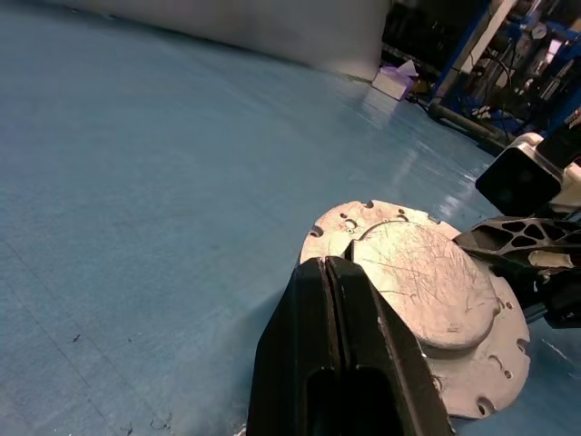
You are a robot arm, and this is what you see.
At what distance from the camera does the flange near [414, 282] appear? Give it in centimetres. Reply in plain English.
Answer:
The picture puts the flange near [414, 282] at a depth of 11.2 cm.
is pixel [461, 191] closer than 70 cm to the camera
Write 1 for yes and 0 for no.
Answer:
1
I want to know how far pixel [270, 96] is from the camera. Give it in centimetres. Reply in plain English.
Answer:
The scene depth at pixel [270, 96] is 46.1 cm.
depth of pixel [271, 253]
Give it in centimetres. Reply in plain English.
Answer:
Pixel [271, 253] appears at a camera distance of 20.7 cm.
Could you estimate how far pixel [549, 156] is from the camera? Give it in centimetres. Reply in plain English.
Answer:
The distance between the lens and pixel [549, 156] is 19.7 cm.
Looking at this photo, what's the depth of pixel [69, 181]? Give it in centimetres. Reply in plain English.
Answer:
In camera coordinates, pixel [69, 181] has a depth of 18.3 cm.
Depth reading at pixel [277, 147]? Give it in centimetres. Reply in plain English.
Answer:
The estimated depth of pixel [277, 147] from the camera is 33.6 cm.
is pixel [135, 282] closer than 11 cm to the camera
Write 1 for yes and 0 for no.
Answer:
0
